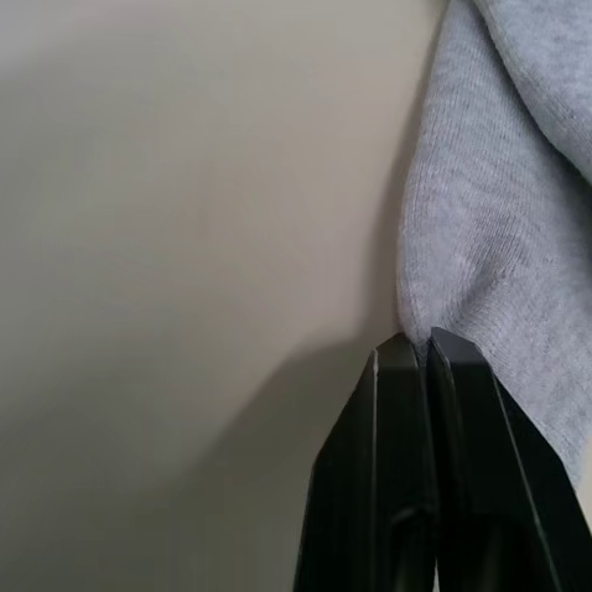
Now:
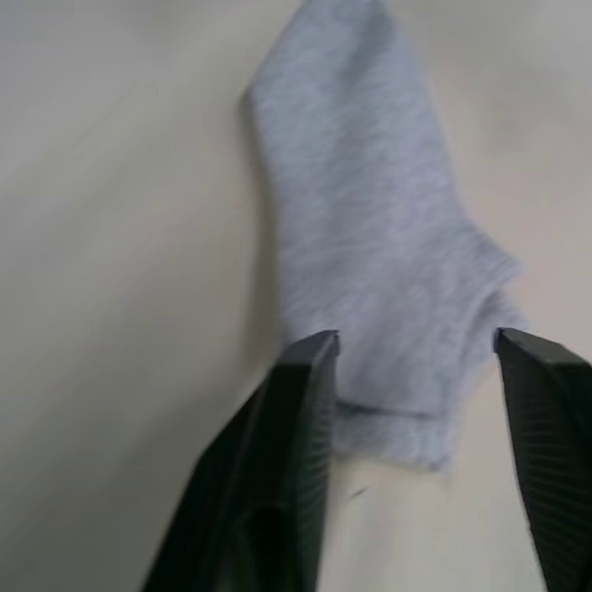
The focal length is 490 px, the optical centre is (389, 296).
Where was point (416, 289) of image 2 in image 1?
moved
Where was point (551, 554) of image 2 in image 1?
on the gripper
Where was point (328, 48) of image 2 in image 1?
out of view
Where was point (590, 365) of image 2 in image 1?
on the gripper
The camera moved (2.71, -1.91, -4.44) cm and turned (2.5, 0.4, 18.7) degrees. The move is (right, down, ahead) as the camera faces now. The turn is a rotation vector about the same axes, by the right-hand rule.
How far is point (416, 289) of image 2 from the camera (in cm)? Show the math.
Same point in image 1: it moved, so can't triangulate
Estimated depth ≈ 14.9 cm
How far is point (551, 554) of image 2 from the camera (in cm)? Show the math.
Same point in image 1: it moves with the camera, so can't triangulate
Estimated depth ≈ 7.0 cm
